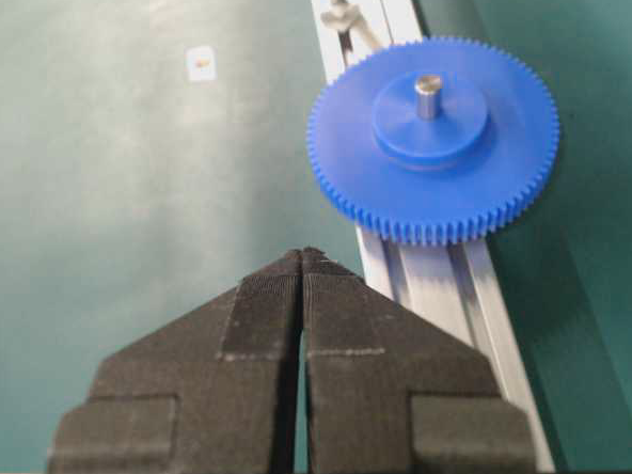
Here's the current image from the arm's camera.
Which is more close to camera, the spot at pixel (x=500, y=223) or the spot at pixel (x=186, y=140)? the spot at pixel (x=500, y=223)
For the log: distance between the spot at pixel (x=500, y=223) and the spot at pixel (x=198, y=419)? 255 mm
The spot at pixel (x=352, y=98) or the spot at pixel (x=198, y=419): which one is nearer the camera? the spot at pixel (x=198, y=419)
What's the depth of the spot at pixel (x=263, y=240) in this frame? 383 mm
